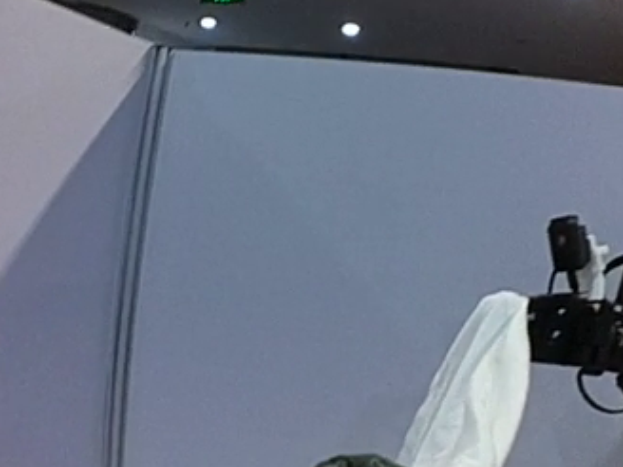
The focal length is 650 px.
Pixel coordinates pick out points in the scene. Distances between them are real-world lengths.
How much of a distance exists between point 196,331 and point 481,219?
1.668 ft

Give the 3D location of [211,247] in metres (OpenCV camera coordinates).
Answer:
(-0.164, 0.025, 1.064)

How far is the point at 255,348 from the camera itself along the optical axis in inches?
40.67

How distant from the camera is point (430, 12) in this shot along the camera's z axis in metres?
3.96

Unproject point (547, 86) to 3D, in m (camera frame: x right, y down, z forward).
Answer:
(0.328, -0.200, 0.838)

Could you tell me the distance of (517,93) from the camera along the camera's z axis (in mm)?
856

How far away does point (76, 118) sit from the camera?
37.54 inches

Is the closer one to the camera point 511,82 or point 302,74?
point 511,82

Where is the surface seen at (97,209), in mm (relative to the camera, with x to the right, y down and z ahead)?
(-355, -34, 1038)

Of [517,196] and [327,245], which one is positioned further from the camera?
[327,245]

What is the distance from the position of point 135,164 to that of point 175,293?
0.24 meters

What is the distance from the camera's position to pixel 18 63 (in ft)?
2.70

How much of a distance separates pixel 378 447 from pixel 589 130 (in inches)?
21.93

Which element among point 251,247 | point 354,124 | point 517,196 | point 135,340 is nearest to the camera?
point 517,196

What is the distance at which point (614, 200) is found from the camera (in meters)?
0.80

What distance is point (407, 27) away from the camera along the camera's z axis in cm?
419.9

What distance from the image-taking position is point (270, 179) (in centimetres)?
101.8

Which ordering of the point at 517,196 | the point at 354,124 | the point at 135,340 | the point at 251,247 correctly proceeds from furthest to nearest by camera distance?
the point at 135,340, the point at 251,247, the point at 354,124, the point at 517,196

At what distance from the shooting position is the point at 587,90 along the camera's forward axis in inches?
32.09

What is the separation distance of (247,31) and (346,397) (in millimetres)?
4189

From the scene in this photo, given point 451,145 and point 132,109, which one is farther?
point 132,109

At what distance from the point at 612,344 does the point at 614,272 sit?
0.472 feet

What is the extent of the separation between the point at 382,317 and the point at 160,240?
1.363 feet
